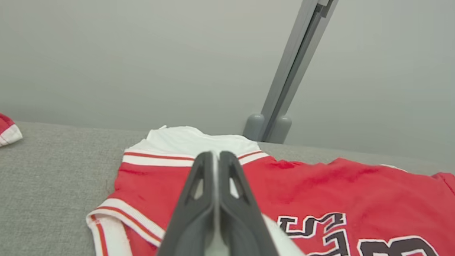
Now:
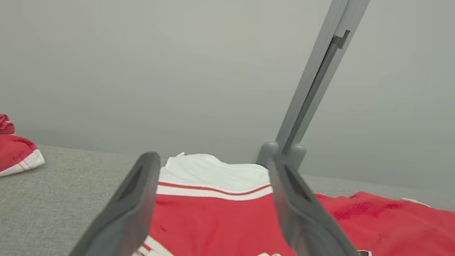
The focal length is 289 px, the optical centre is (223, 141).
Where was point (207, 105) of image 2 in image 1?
[190, 79]
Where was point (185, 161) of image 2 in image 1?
[166, 133]
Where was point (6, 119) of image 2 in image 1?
out of view
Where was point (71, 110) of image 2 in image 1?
[52, 87]
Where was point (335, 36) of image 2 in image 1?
[318, 5]
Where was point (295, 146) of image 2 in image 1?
[280, 118]
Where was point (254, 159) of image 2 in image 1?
[241, 130]
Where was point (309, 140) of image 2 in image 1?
[294, 111]
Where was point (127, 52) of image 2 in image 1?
[106, 25]
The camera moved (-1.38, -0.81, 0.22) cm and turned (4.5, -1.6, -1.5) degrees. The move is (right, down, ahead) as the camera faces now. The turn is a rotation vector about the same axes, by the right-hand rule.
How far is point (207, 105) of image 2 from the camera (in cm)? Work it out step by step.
Match in image 1: (190, 79)
Lens distortion: small
With the camera's turn undone = (190, 79) rotated by (-4.5, 1.6, 1.5) degrees = (200, 102)
Shift in x = 200 − 207 = -7 px, too small to triangulate
Estimated depth ≈ 60.2 cm
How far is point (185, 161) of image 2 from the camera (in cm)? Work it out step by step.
Match in image 1: (166, 133)
Lens distortion: small
With the camera's turn undone = (166, 133) rotated by (-4.5, 1.6, 1.5) degrees = (174, 154)
Shift in x = 174 − 185 = -11 px
Pixels from centre = 174 − 223 = -49 px
Depth = (focal length × move right − pixels from centre × move ahead) / shift = (289 × (-1.38) − (-49) × 0.22) / (-11) = (-398.82 − (-10.78)) / (-11) = -388.04 / (-11) = 35.3 cm
